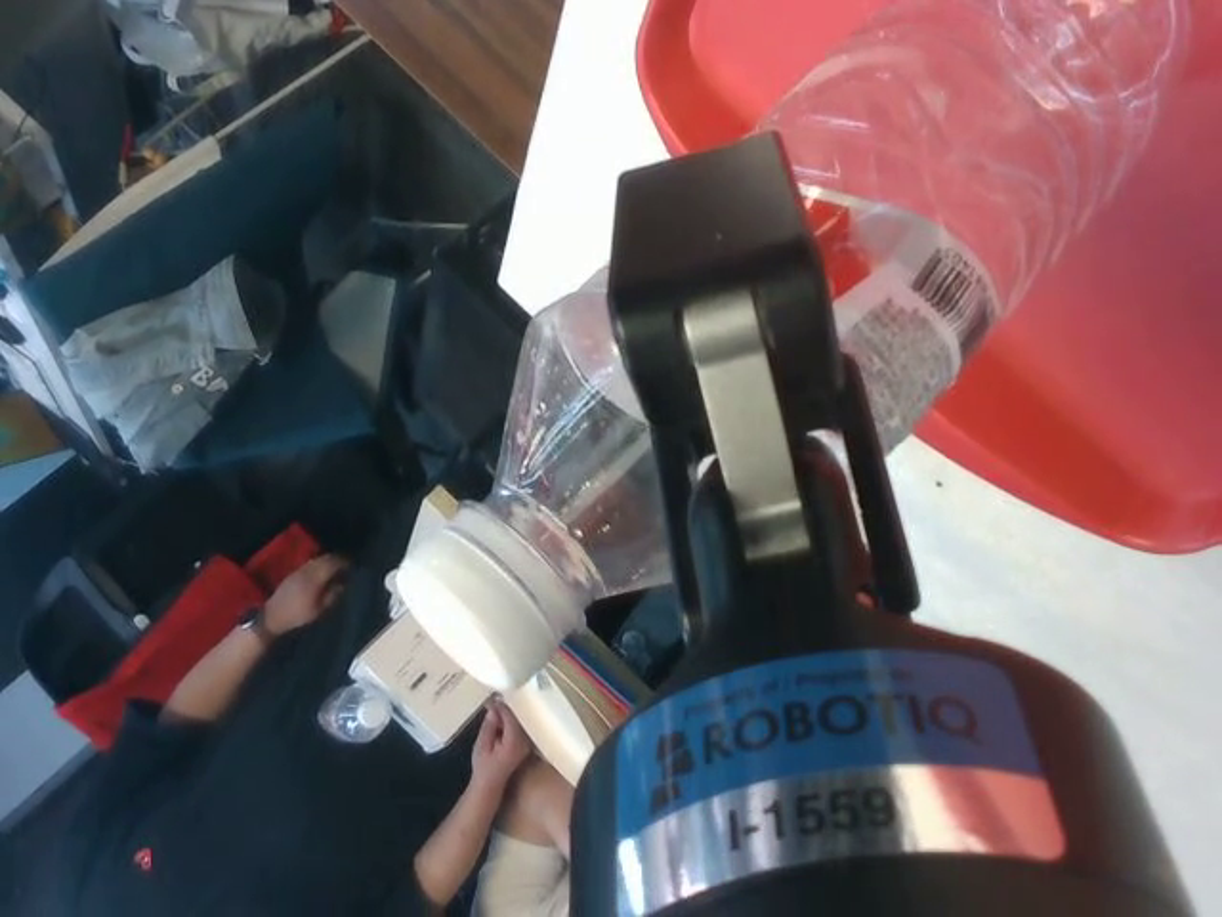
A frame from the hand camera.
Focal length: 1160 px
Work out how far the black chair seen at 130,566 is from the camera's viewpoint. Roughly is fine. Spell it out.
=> Two hundred twenty-five centimetres.
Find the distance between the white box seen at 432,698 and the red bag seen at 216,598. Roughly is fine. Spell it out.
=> One hundred three centimetres.
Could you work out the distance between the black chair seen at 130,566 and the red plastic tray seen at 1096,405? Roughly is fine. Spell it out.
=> Two hundred seventeen centimetres.
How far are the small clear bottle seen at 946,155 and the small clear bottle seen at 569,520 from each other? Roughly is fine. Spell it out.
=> Eleven centimetres.
